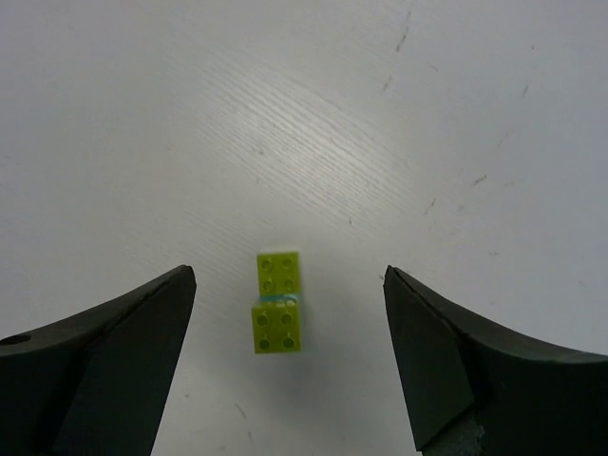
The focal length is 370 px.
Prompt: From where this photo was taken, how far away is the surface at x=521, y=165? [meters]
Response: 0.295 m.

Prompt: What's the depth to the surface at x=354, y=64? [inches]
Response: 11.7 in.

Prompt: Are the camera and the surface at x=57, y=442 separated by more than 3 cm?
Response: Yes.

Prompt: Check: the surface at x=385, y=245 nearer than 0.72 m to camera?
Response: Yes.

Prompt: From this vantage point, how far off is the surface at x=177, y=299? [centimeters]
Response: 13.3 cm.

